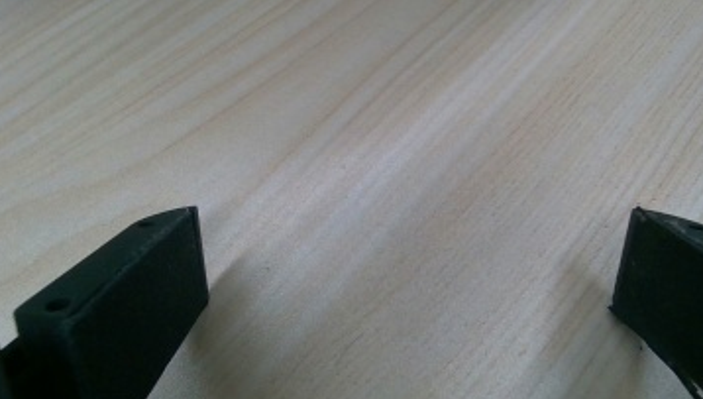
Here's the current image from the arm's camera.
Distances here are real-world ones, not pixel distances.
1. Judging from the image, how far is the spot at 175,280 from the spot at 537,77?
Roughly 112 millimetres
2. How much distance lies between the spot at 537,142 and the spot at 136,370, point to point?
Roughly 106 millimetres
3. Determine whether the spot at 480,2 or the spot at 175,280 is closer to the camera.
The spot at 175,280
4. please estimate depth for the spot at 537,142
Roughly 115 millimetres
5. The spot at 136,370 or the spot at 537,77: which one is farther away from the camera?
The spot at 537,77
